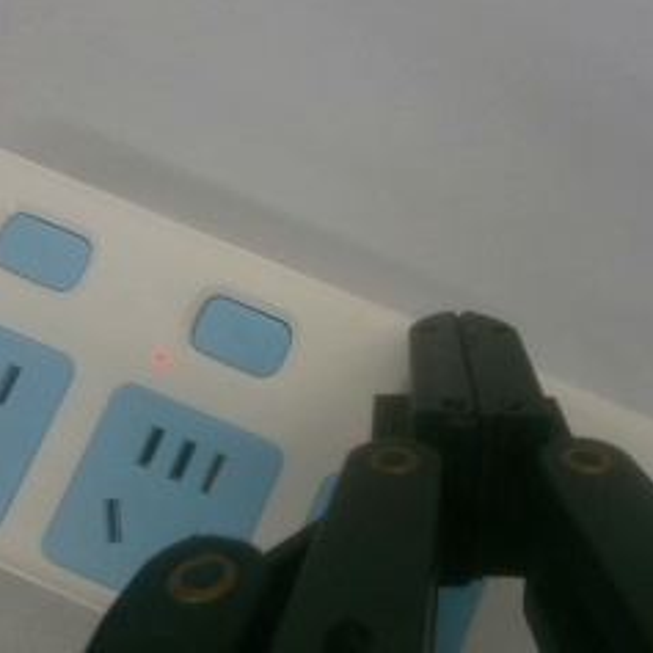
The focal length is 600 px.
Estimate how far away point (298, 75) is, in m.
0.149
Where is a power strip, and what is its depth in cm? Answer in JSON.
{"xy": [103, 384], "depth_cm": 11.0}
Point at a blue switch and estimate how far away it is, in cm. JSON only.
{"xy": [42, 252], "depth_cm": 11.3}
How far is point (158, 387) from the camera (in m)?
0.110
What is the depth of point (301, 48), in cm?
15.0
